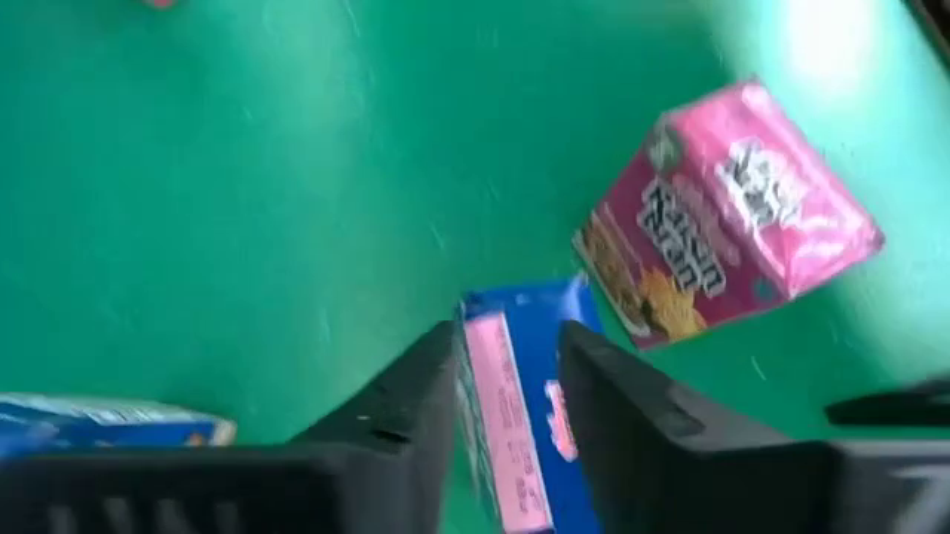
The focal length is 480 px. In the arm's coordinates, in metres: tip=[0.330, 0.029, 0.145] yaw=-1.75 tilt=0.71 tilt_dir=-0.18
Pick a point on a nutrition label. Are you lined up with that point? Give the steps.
Nutrition label: pixel (523, 502)
Where the gripper would land if it went straight down: (511, 359)
Offset right in the image ~ 0.002 m
Offset up in the image ~ -0.035 m
Image right, in the arm's axes = (cos(yaw), sin(yaw)) = (cos(-1.75), sin(-1.75)) = (-0.178, -0.984)
Image up, in the arm's axes = (-sin(yaw), cos(yaw)) = (0.984, -0.178)
Move = offset right * image right + offset up * image up = 0.002 * (-0.178, -0.984) + (-0.035) * (0.984, -0.178) = (-0.035, 0.004) m
Target = tip + move = (0.330, 0.029) + (-0.035, 0.004) = (0.295, 0.033) m
Distance to move = sqrt((-0.035)**2 + 0.004**2) = 0.035 m
Lined up (within 0.02 m)? 0.035 >= 0.02, so no
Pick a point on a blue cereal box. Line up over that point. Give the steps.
Blue cereal box: pixel (512, 413)
Where the gripper would land if it went straight down: (511, 359)
Offset right in the image ~ 0.001 m
Offset up in the image ~ -0.014 m
Image right, in the arm's axes = (cos(yaw), sin(yaw)) = (cos(-1.75), sin(-1.75)) = (-0.178, -0.984)
Image up, in the arm's axes = (-sin(yaw), cos(yaw)) = (0.984, -0.178)
Move = offset right * image right + offset up * image up = 0.001 * (-0.178, -0.984) + (-0.014) * (0.984, -0.178) = (-0.014, 0.002) m
Target = tip + move = (0.330, 0.029) + (-0.014, 0.002) = (0.316, 0.031) m
Distance to move = sqrt((-0.014)**2 + 0.002**2) = 0.014 m
Lined up already (within 0.02 m)? 0.014 < 0.02, so yes
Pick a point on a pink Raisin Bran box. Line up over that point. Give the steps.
Pink Raisin Bran box: pixel (728, 224)
Where the gripper would land if it went straight down: (511, 359)
Offset right in the image ~ 0.072 m
Offset up in the image ~ 0.045 m
Image right, in the arm's axes = (cos(yaw), sin(yaw)) = (cos(-1.75), sin(-1.75)) = (-0.178, -0.984)
Image up, in the arm's axes = (-sin(yaw), cos(yaw)) = (0.984, -0.178)
Move = offset right * image right + offset up * image up = 0.072 * (-0.178, -0.984) + 0.045 * (0.984, -0.178) = (0.031, -0.079) m
Target = tip + move = (0.330, 0.029) + (0.031, -0.079) = (0.361, -0.050) m
Distance to move = sqrt(0.031**2 + (-0.079)**2) = 0.085 m
Lined up already (within 0.02 m)? 0.085 >= 0.02, so no
